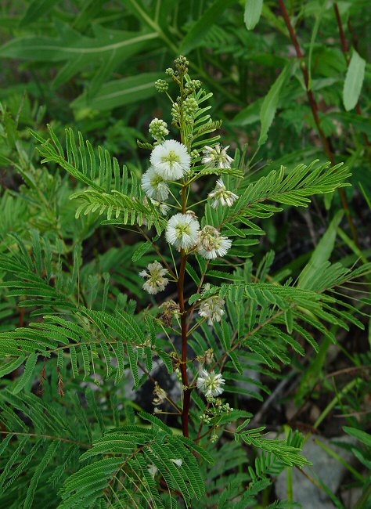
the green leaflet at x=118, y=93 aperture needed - 3cm
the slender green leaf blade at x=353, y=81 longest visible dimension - 5cm
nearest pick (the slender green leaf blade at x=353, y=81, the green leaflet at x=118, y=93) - the slender green leaf blade
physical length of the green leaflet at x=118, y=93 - 10cm
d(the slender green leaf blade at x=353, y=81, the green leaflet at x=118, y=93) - 32cm
